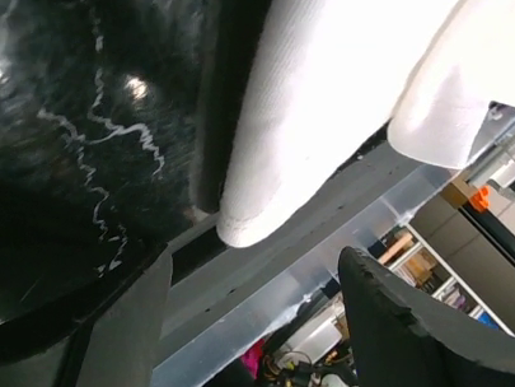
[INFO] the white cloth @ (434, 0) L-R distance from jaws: 4.7 centimeters to the right
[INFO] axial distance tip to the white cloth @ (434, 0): 3.5 centimeters
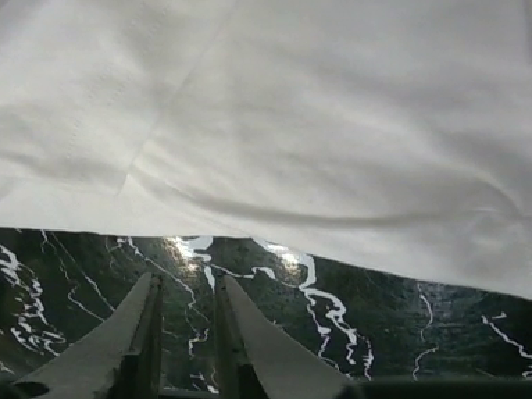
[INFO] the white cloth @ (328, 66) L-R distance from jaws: 4.2 centimeters to the right
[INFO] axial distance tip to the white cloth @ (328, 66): 5.4 centimeters
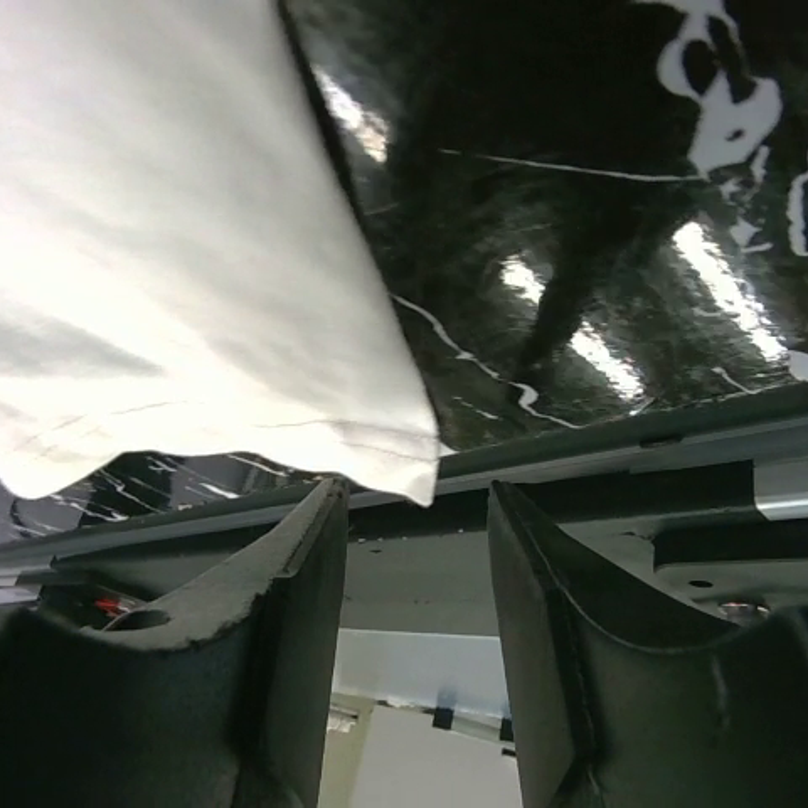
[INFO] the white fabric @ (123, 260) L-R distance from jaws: 5.1 centimeters to the left
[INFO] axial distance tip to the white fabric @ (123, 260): 1.3 centimeters
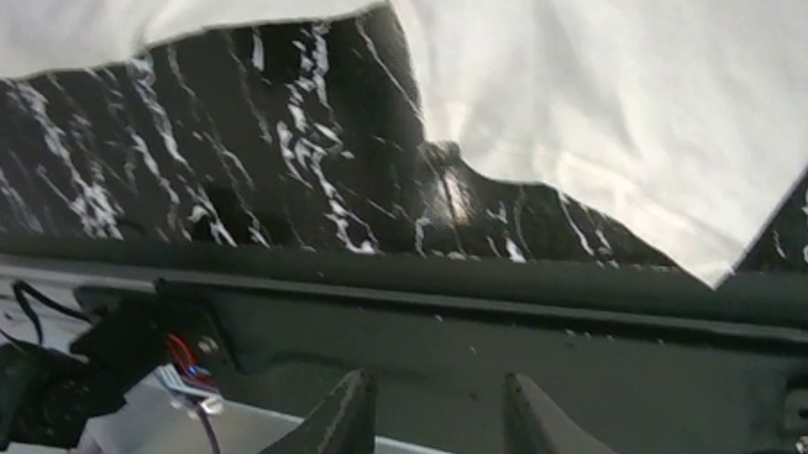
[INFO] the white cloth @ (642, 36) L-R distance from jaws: 7.9 centimeters to the right
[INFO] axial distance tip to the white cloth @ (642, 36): 16.8 centimeters
